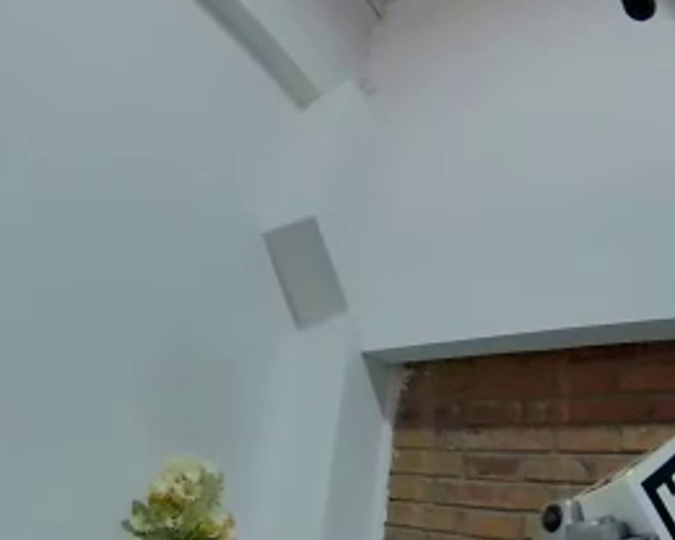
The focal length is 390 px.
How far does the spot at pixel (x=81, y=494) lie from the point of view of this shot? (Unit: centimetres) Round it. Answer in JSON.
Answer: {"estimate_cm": 41}
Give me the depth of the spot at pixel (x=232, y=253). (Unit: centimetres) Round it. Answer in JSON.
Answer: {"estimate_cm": 79}
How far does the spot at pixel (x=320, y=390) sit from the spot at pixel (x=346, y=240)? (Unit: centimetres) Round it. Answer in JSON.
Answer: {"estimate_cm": 33}
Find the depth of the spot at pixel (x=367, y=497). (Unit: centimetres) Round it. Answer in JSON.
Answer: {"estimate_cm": 71}
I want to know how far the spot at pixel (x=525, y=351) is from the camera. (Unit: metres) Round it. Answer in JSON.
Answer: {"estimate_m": 0.76}
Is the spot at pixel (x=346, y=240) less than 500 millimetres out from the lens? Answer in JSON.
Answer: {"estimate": false}
